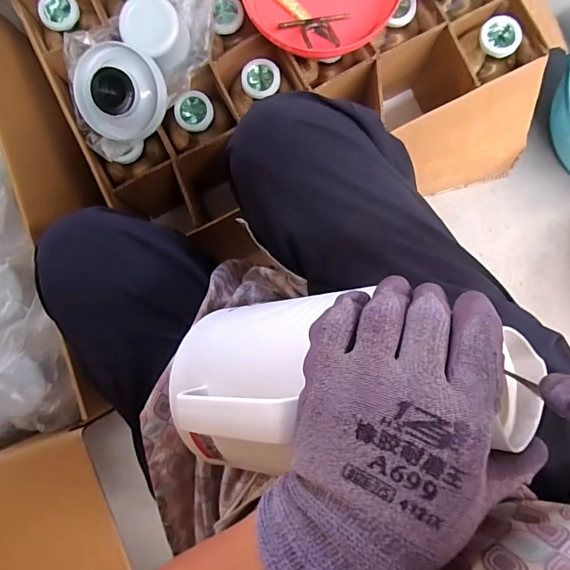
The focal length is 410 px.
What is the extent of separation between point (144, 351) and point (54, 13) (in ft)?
1.93

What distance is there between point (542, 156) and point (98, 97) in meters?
0.78

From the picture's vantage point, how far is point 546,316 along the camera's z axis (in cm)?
78.9

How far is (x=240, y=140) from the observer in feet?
1.17

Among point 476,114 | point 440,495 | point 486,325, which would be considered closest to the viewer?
point 440,495

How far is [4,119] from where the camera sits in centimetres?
57.5

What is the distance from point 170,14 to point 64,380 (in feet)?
1.72

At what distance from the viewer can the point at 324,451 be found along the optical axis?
172mm

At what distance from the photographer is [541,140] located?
79.4 centimetres

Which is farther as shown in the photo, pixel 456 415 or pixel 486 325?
pixel 486 325

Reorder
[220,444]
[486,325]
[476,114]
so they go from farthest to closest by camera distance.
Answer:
[476,114] → [220,444] → [486,325]

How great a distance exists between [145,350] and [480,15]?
2.219ft

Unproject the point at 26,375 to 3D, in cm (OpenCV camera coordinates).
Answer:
(-33.5, 11.7, 53.4)

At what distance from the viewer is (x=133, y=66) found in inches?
22.24

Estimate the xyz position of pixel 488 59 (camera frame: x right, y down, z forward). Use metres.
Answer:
(0.314, -0.348, 0.636)

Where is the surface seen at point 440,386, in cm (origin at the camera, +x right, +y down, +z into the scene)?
(6.4, 4.2, 16.9)

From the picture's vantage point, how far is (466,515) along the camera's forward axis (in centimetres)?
16.6

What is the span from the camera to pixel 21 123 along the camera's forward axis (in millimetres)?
608

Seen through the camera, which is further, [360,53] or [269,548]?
[360,53]

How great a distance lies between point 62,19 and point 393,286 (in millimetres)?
709

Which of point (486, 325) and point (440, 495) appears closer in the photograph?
point (440, 495)

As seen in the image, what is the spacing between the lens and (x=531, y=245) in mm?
798

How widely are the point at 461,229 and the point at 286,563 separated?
750mm
